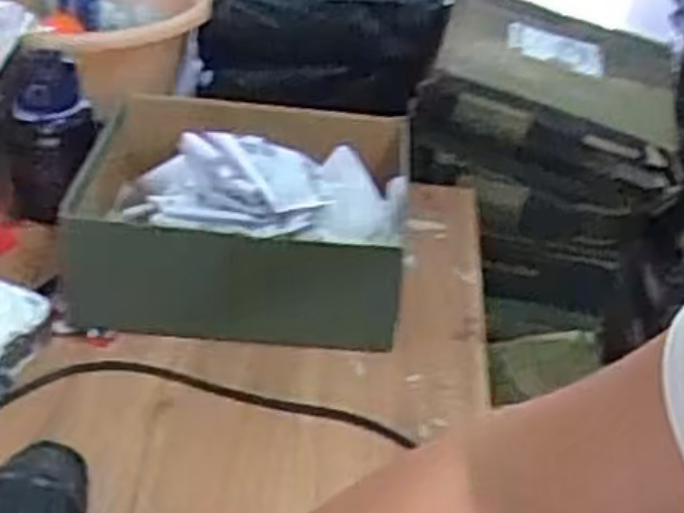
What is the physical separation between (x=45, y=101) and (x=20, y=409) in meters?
0.334

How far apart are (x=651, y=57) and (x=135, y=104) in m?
0.714

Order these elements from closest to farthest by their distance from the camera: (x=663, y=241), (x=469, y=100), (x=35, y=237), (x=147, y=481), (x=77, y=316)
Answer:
1. (x=147, y=481)
2. (x=77, y=316)
3. (x=35, y=237)
4. (x=469, y=100)
5. (x=663, y=241)

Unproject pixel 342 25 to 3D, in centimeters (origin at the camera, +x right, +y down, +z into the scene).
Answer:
(0.1, -34.4, 149.7)

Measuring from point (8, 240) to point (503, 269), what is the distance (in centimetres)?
65.5

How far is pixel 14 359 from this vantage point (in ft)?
3.054

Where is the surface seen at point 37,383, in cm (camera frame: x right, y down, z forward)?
(-27.2, 11.4, 94.5)

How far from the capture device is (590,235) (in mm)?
1386

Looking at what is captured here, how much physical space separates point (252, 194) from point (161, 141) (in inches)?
8.70

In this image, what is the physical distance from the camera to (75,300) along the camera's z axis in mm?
965

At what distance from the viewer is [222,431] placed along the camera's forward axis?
912 millimetres

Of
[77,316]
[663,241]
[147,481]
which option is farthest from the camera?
[663,241]

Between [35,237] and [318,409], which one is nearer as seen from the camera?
[318,409]

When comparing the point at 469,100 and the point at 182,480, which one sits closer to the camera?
the point at 182,480

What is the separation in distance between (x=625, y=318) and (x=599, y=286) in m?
0.069

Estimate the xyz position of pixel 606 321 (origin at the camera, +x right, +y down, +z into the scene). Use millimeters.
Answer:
(384, 94, 1449)

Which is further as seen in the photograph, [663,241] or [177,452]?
[663,241]

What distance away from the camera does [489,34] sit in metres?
1.324

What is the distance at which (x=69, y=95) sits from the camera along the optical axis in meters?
1.087

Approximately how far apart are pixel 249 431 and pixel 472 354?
244 mm

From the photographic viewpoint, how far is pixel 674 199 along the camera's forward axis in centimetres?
126.8

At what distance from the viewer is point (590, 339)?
57.36 inches

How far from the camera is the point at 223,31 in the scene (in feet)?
4.975
